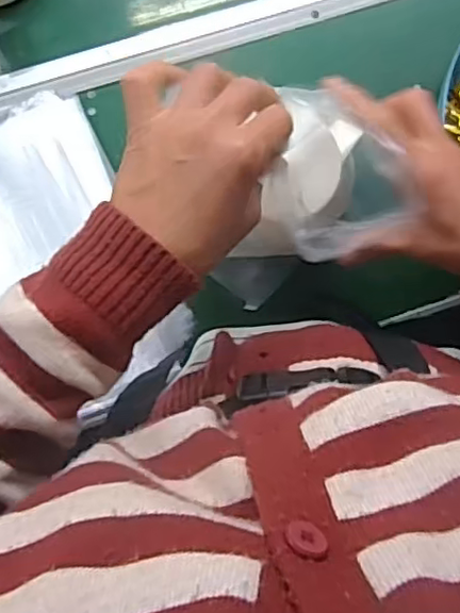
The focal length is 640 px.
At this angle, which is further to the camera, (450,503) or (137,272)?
(137,272)

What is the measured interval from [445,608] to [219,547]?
79 mm

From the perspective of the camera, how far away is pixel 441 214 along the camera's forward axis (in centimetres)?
41.4

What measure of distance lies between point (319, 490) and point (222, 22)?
0.54 m

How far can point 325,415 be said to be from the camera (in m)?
0.31

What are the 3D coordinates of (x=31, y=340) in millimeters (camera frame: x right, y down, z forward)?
(-96, 13, 334)

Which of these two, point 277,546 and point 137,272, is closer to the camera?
point 277,546

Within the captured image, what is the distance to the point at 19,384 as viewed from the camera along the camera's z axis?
0.34m

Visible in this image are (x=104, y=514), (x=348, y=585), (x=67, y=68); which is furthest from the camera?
(x=67, y=68)

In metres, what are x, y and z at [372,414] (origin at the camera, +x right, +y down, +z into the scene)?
(0.066, 0.047, 0.308)

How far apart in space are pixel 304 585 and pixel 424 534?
4.9 centimetres

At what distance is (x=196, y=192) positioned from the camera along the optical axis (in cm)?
33.9

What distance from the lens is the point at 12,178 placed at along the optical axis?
0.69 m

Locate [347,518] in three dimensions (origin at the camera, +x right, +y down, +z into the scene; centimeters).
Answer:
(4.8, 8.0, 27.2)

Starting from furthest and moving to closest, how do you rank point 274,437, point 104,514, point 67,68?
point 67,68 → point 274,437 → point 104,514

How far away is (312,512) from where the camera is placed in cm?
27.6

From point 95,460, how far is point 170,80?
0.710 feet

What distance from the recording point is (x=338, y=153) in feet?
1.53

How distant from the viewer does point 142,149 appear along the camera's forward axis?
0.36 meters

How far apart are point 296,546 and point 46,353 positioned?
0.15 metres

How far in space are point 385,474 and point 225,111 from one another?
0.20 meters

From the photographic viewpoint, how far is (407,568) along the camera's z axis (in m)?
0.24
